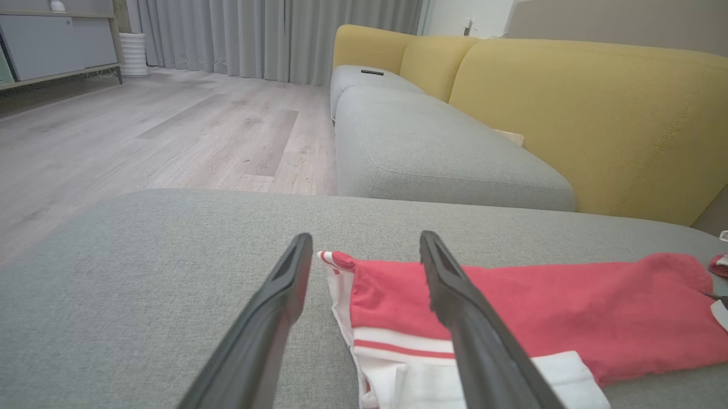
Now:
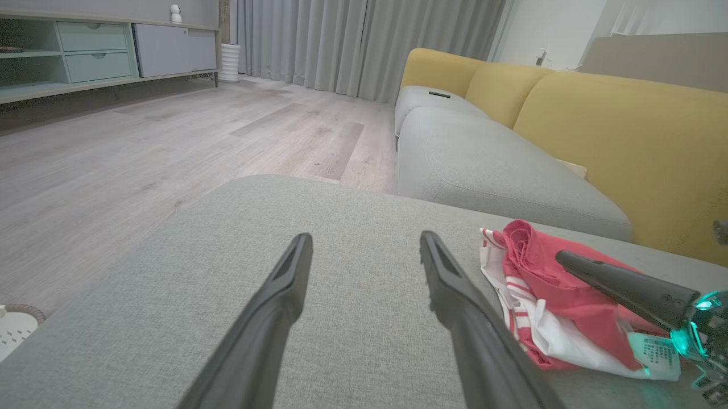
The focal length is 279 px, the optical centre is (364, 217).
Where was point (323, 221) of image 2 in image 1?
[207, 255]
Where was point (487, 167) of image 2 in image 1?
[425, 147]
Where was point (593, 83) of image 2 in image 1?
[520, 47]
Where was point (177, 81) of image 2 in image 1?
[70, 81]
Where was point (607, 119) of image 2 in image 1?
[538, 83]
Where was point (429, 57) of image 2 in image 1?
[358, 33]
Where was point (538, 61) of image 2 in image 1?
[465, 31]
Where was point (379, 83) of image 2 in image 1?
[310, 65]
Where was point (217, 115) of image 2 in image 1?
[122, 116]
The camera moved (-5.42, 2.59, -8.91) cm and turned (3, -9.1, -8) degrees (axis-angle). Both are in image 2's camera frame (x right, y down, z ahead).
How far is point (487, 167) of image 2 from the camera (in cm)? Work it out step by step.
Same point in image 1: (425, 147)
Lens distortion: small
Corrected for the turn = (425, 147) rotated by (-3, 9.1, 8) degrees = (481, 172)
Disparity in x = 481 − 487 = -6 px, too small to triangulate
Depth by eye ≈ 73.0 cm
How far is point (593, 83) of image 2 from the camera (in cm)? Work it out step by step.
Same point in image 1: (520, 47)
Lens distortion: too large to triangulate
Depth by eye ≈ 104.1 cm
